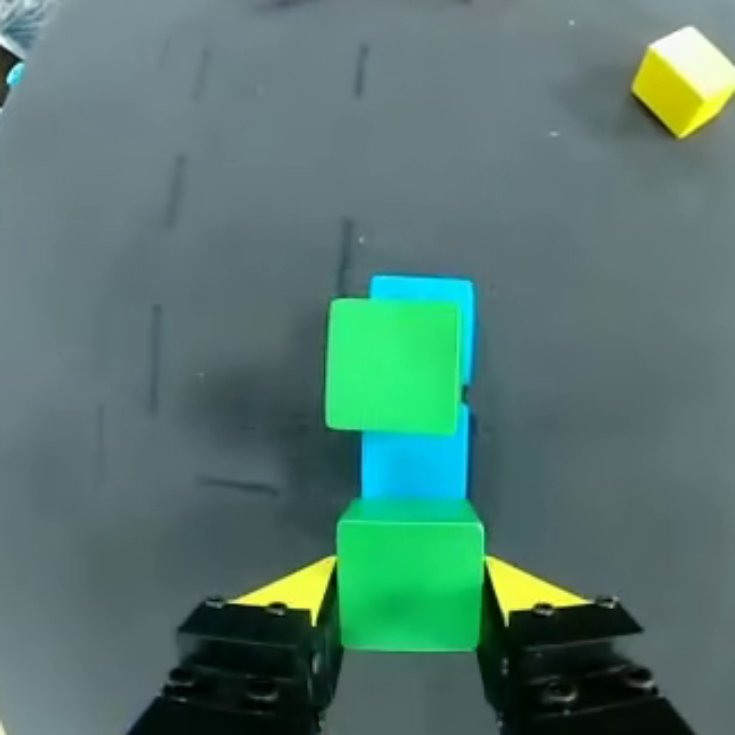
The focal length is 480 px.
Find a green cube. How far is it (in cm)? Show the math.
Pixel: (396, 362)
Opposite edges: (326, 367), (460, 367)
Span in pixels = 460 − 326 = 134 px
True span ≈ 3.0 cm
Distance = focal length × true span / span in pixels = 480 × 3.0 / 134 = 10.7 cm
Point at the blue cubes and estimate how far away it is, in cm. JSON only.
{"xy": [414, 464], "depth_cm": 13.4}
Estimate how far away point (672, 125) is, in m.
0.148
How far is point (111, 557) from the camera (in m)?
0.180
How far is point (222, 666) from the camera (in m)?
0.064
